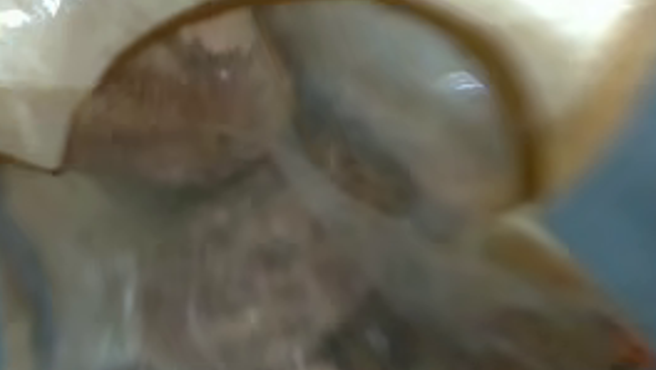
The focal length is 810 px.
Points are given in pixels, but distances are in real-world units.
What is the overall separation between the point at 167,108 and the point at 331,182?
0.036 meters

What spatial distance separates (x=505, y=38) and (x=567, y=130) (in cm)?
2.4

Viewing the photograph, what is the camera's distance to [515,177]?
0.173 metres

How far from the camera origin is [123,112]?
0.157 meters

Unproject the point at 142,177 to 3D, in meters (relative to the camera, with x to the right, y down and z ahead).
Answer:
(-0.038, -0.002, 0.161)

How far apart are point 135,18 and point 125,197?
3.6 cm

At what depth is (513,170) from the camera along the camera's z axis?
0.172 m

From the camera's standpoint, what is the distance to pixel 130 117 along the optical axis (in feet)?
0.518

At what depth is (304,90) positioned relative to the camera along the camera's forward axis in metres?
0.163

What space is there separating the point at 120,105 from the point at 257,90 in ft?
0.090

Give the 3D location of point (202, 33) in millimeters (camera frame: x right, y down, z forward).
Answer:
(-25, -30, 155)

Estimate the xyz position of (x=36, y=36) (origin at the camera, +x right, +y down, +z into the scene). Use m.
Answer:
(-0.056, -0.029, 0.149)

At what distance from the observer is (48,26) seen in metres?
0.149

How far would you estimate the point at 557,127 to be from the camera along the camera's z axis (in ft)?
0.566

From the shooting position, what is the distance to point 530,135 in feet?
0.564

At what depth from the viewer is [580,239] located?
0.178 meters
